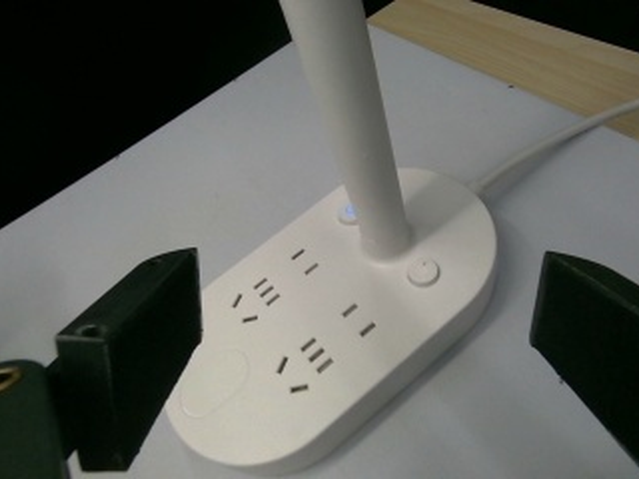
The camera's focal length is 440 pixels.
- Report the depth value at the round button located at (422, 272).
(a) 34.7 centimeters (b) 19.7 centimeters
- b
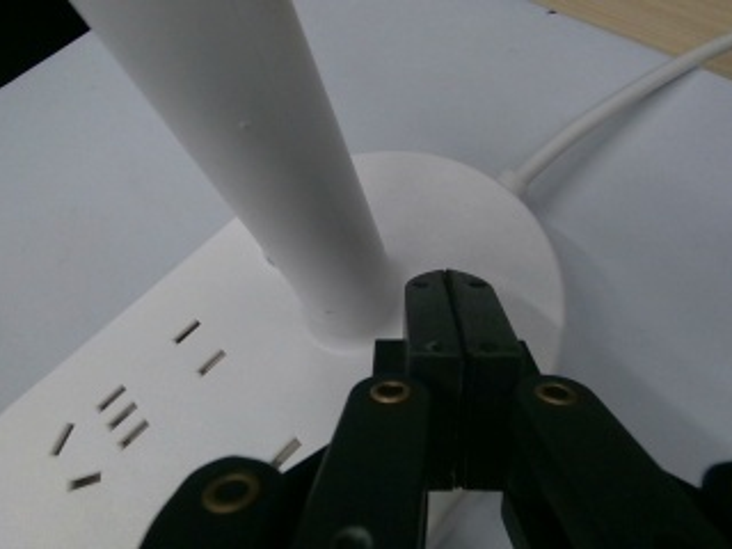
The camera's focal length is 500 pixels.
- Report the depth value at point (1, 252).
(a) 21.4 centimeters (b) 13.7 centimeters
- a
